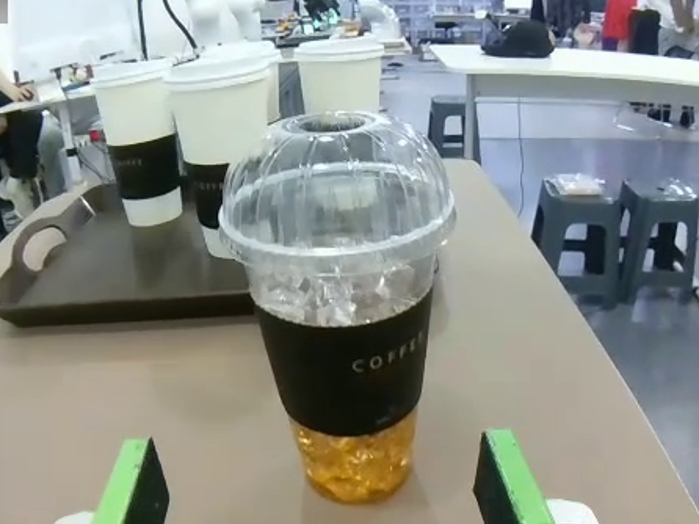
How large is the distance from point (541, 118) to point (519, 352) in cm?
426.8

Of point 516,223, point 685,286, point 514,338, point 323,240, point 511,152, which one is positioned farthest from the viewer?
point 511,152

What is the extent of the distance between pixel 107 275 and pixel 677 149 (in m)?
4.206

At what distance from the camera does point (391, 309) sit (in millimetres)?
203

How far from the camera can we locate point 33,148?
275.8 centimetres

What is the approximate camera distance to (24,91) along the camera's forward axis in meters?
2.120

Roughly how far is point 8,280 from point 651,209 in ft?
6.404

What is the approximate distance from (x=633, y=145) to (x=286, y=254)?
4263 mm

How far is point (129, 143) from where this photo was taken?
54.1cm

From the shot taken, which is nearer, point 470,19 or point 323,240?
point 323,240

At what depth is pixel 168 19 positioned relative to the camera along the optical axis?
2.267 metres

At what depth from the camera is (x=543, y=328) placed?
38.4 centimetres

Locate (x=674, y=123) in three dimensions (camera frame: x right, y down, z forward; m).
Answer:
(2.828, -1.233, 4.307)

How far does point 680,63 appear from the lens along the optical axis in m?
1.862

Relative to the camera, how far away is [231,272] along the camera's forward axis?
0.481 meters

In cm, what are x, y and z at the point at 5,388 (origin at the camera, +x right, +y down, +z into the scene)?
(-25.3, 9.0, 35.7)

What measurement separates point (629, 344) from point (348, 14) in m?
1.762

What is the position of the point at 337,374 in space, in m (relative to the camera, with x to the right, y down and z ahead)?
(-0.005, 0.043, 0.214)

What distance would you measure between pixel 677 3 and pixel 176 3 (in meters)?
4.004

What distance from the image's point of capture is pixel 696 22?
3.963 meters

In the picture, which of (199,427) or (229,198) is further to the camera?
(199,427)

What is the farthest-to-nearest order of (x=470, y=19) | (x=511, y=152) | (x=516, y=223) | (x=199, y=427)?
(x=470, y=19) → (x=511, y=152) → (x=516, y=223) → (x=199, y=427)
